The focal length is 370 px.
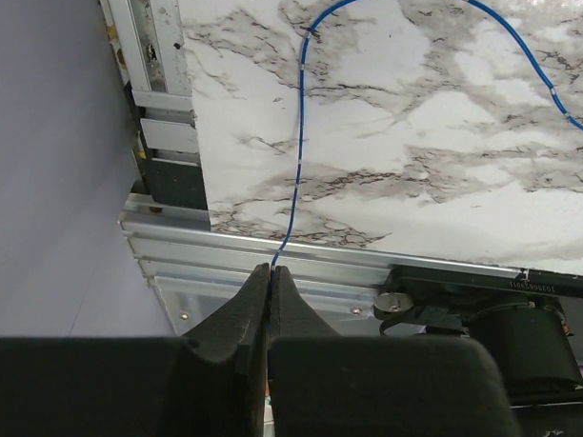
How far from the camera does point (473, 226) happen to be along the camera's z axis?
22.6cm

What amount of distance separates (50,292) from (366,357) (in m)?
0.199

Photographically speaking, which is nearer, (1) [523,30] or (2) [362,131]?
(1) [523,30]

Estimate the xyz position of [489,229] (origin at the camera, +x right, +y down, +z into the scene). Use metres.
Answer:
(0.121, 0.007, 0.228)

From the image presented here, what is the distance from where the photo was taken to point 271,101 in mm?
175

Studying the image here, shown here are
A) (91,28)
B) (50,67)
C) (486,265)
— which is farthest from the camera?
(486,265)

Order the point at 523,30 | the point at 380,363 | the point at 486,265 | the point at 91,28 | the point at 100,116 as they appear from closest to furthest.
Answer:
the point at 380,363 < the point at 523,30 < the point at 91,28 < the point at 100,116 < the point at 486,265

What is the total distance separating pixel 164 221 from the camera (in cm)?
26.5

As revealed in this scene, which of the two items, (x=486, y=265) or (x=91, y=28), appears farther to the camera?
(x=486, y=265)

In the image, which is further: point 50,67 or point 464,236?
point 464,236

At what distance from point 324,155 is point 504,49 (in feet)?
0.294

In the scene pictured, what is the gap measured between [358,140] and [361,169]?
0.020m

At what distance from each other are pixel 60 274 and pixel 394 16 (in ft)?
0.643

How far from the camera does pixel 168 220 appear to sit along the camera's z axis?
26.5 centimetres

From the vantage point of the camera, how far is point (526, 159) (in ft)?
0.608

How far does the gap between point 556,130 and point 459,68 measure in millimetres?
60

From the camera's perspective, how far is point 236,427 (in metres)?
0.061

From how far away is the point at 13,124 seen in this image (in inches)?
5.75

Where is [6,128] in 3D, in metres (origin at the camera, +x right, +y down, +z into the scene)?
(-0.110, -0.035, 0.143)

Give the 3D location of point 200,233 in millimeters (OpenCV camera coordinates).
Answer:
(-64, 11, 263)

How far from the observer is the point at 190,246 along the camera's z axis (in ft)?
0.904

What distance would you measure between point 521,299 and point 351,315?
13.1cm

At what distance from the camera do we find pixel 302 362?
0.032 meters
